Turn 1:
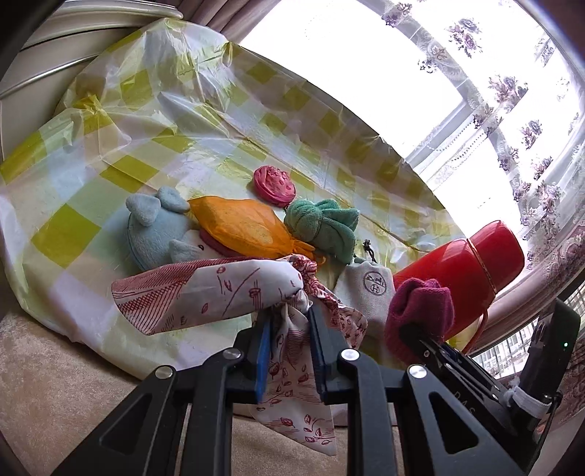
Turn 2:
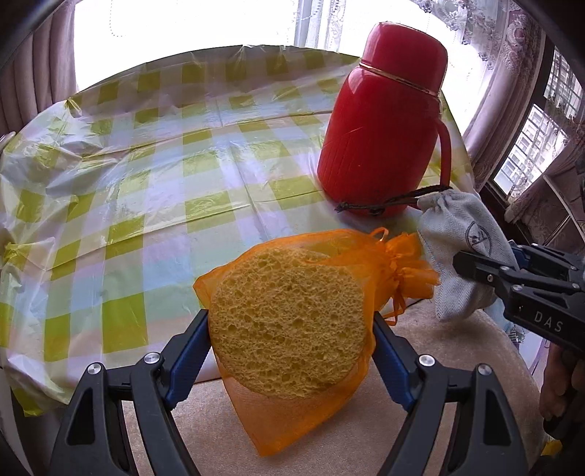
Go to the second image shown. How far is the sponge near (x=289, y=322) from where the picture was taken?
0.098 m or so.

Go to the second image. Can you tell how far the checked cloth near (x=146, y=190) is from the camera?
Around 0.266 m.

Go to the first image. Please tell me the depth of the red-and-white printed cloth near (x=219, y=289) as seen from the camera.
Depth: 0.094 m.

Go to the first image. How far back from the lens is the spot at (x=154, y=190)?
Around 0.207 m.

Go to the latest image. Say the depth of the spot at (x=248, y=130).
Somewhere near 0.377 m.

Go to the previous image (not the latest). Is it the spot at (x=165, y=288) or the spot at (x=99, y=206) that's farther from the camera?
That's the spot at (x=99, y=206).

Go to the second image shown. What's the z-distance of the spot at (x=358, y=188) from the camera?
The depth is 0.232 m.

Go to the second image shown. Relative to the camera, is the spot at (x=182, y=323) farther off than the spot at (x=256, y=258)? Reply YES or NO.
YES

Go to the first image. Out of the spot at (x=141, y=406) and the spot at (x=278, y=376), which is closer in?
The closer one is the spot at (x=141, y=406).

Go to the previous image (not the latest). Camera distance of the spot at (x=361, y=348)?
The camera is 0.245 m from the spot at (x=361, y=348).

